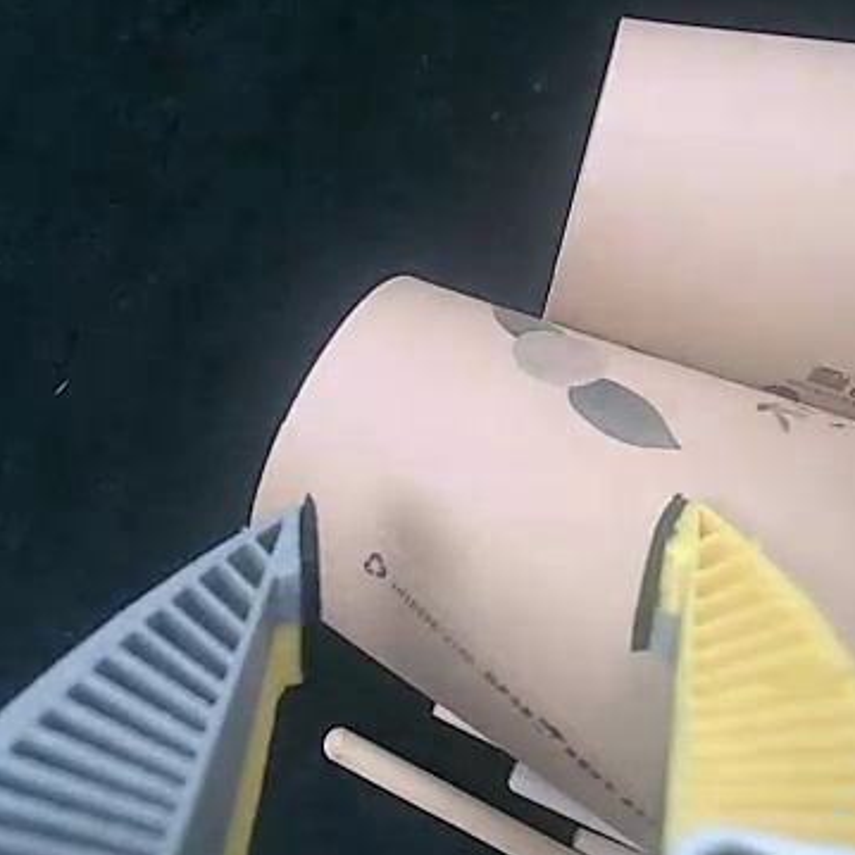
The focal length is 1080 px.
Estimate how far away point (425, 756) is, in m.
0.188
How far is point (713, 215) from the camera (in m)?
0.159
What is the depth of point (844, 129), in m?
0.158
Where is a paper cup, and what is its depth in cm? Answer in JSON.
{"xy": [763, 456], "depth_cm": 13.8}
